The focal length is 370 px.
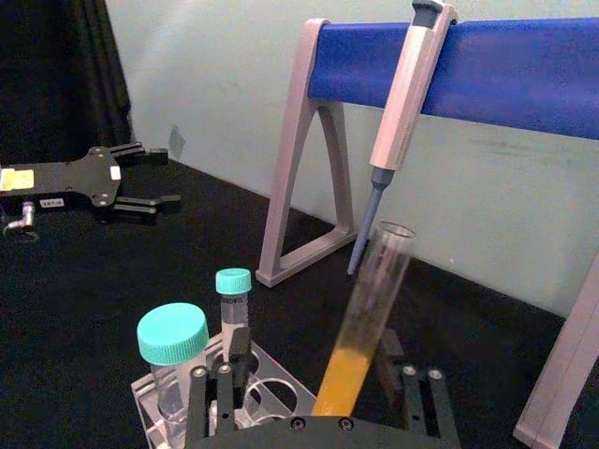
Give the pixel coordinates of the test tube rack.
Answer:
(281, 398)

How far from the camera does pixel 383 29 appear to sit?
30.3 centimetres

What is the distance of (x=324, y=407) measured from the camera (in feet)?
0.59

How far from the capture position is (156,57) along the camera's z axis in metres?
0.75

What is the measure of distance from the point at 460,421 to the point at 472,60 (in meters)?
0.26

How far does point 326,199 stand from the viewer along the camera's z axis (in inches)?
22.08

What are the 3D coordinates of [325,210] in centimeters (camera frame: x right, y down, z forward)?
(4.3, -2.3, 56.9)

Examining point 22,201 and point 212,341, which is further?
point 22,201

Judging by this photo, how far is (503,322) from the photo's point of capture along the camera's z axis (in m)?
0.37

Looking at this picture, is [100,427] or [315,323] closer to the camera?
[100,427]

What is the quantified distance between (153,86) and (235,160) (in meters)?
0.29

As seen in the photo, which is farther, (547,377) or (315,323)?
(315,323)

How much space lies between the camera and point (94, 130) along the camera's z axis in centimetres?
88.6

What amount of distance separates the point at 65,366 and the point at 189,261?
0.18 meters

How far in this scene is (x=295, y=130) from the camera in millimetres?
366

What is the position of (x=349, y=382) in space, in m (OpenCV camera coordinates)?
(0.024, 0.074, 0.172)

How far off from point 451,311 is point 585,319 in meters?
0.16

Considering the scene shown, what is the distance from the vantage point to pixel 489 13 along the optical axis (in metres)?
0.34
